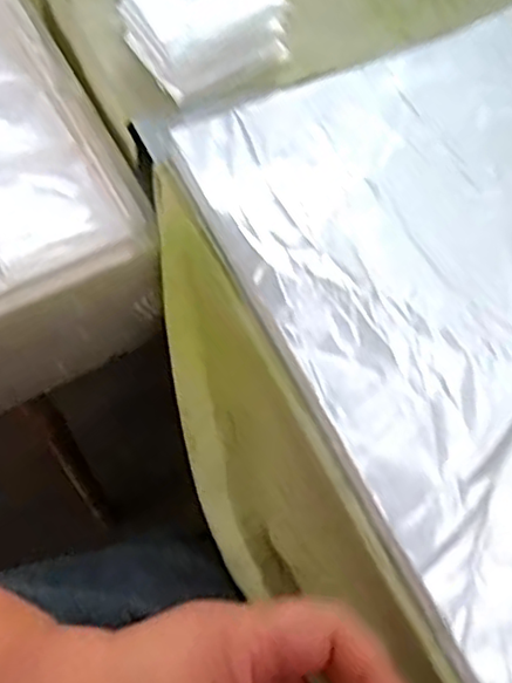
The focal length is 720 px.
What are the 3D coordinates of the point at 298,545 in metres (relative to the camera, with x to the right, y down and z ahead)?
(0.025, 0.115, 0.422)

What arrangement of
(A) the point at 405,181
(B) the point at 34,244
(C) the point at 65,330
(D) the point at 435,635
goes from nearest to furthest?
(D) the point at 435,635 → (A) the point at 405,181 → (B) the point at 34,244 → (C) the point at 65,330

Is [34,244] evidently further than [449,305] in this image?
Yes

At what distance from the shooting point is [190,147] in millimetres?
408

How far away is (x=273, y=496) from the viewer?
42.6 centimetres

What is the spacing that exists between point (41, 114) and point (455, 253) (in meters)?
0.314

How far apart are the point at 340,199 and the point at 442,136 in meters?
0.081

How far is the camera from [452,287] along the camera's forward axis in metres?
0.388

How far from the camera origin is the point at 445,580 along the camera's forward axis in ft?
1.079

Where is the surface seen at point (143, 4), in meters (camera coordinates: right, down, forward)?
(-0.071, -0.213, 0.441)

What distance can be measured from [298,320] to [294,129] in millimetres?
124

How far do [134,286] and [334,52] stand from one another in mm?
211

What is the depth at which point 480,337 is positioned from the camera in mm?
375

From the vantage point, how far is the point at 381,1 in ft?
1.602

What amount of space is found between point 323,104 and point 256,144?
0.167 feet

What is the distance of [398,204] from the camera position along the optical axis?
0.410 meters

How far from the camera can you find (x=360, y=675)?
0.277 meters

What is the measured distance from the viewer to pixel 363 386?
0.365 m

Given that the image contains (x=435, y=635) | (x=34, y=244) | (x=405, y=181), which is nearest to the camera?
(x=435, y=635)

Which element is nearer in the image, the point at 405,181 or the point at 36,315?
the point at 405,181

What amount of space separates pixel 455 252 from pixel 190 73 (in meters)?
0.194

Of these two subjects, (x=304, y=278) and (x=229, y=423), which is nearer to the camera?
(x=304, y=278)

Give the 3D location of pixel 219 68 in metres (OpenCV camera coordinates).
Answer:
(-0.023, -0.172, 0.441)
